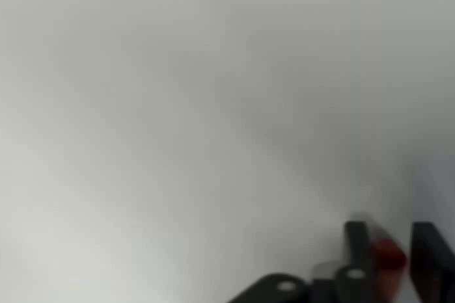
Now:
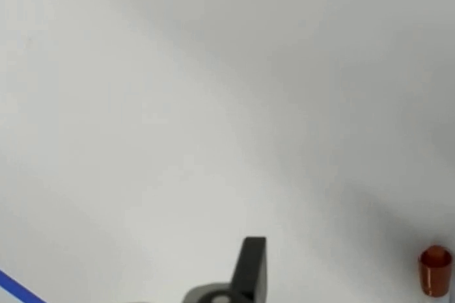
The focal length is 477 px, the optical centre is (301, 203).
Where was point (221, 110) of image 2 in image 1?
[176, 29]
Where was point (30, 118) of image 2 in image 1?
out of view
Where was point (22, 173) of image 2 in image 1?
out of view
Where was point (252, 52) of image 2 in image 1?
out of view
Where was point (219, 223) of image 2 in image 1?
[152, 216]
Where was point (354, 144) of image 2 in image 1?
[393, 103]
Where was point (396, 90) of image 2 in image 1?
out of view
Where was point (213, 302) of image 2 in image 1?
on the gripper
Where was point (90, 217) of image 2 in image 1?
out of view
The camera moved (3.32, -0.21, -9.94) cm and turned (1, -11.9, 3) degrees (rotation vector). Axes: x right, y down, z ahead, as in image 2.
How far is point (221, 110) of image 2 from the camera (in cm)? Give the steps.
Match in image 1: (176, 29)
Lens distortion: small
Without the rotation = (176, 29) rotated by (-1, 11.9, -3) degrees = (270, 48)
Shift in y = 48 - 110 = -62 px
Pixels from centre = 48 - 203 = -155 px
Depth = (focal length · move down - pixels from centre · move ahead) / shift = (477 · (-0.21) - (-155) · (-9.94)) / (-62) = (-100.17 - 1540.7) / (-62) = -1640.87 / (-62) = 26.5 cm
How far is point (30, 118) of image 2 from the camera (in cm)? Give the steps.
Match in image 1: out of view, so can't triangulate
Depth ≈ 31.0 cm
